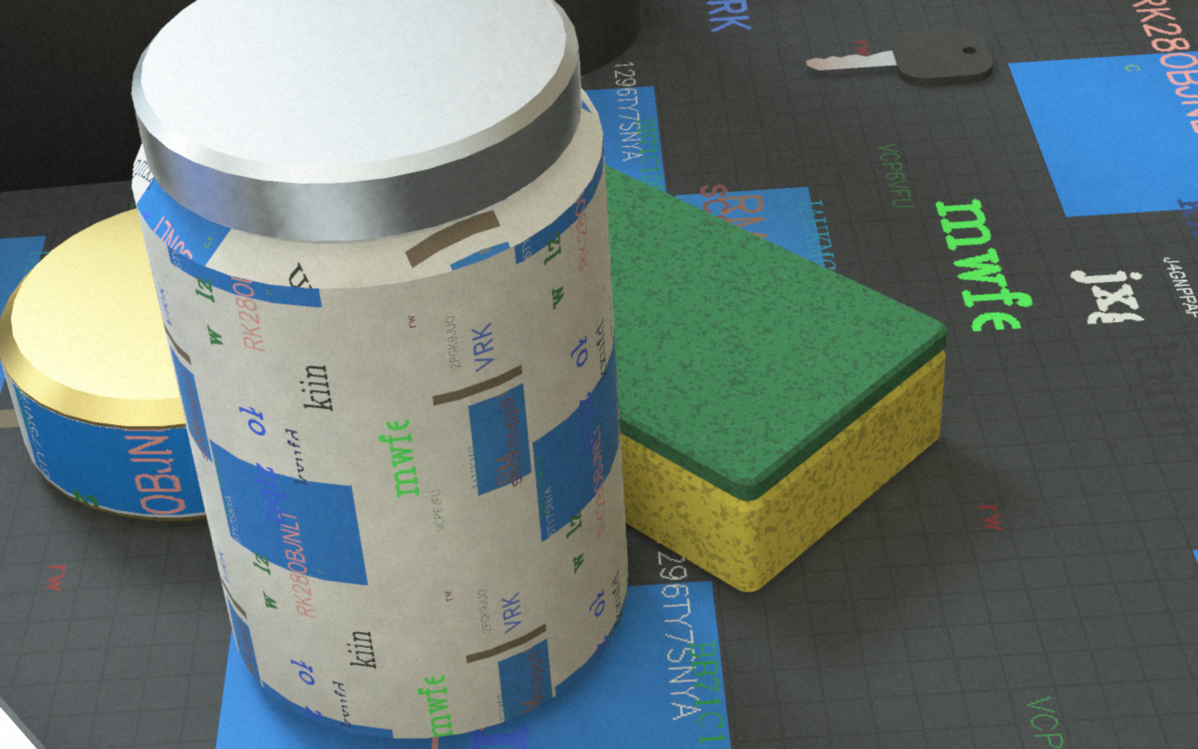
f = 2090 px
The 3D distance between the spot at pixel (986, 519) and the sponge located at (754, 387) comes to 2.3 inches.
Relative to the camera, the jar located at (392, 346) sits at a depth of 13.6 inches.
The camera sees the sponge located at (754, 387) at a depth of 17.3 inches.
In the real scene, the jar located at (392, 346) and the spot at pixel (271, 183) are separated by 1.4 inches, point to point.
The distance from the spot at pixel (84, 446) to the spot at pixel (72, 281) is 1.8 inches.
